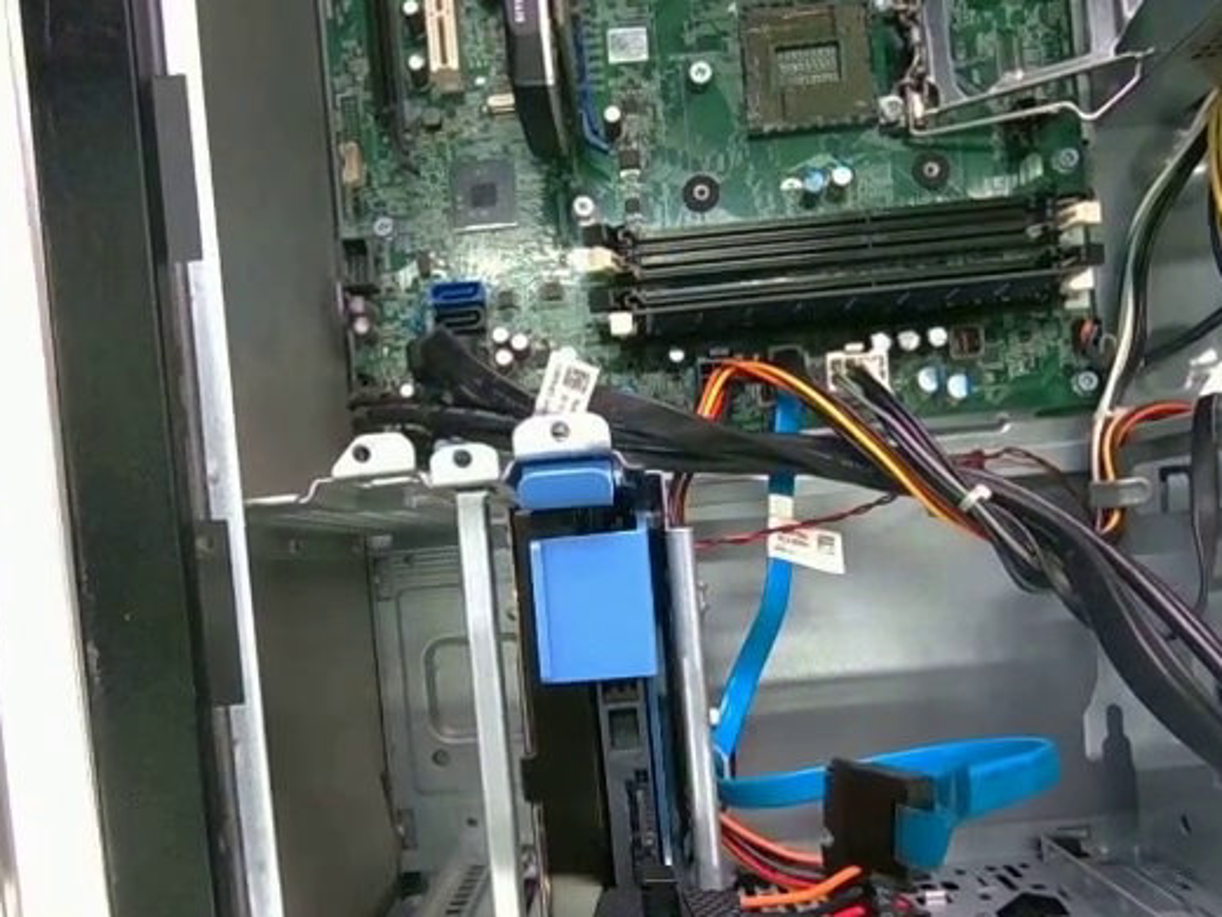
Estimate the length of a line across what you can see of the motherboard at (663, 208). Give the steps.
Actual size ≈ 23.9 cm
Opposite edges: (339, 208), (1091, 208)
Size in the image = 1091 − 339 = 752 px
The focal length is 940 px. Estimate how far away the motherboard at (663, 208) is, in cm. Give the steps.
Distance = focal length × actual size / size in the image = 940 × 23.9 / 752 = 29.9 cm
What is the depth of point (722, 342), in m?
0.30
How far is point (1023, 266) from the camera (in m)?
0.29
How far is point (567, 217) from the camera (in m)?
0.31
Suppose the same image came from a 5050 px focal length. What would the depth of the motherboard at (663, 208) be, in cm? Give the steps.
Distance = focal length × actual size / size in the image = 5050 × 23.9 / 752 = 160.5 cm
